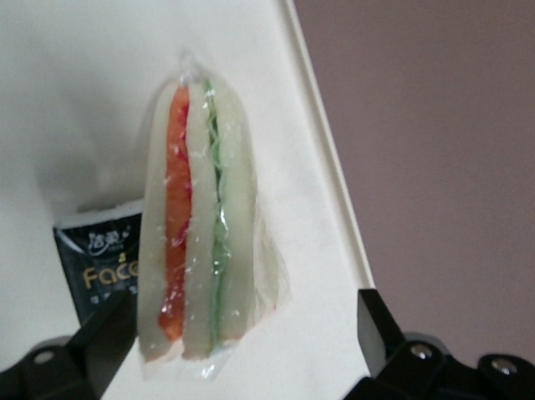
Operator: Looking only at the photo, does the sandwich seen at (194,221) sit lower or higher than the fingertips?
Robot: Higher
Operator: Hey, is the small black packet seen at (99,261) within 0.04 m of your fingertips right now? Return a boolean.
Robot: False
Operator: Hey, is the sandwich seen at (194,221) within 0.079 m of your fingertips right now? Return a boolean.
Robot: True
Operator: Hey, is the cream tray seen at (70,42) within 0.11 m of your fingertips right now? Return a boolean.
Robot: False
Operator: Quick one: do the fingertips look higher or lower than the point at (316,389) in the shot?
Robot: Higher
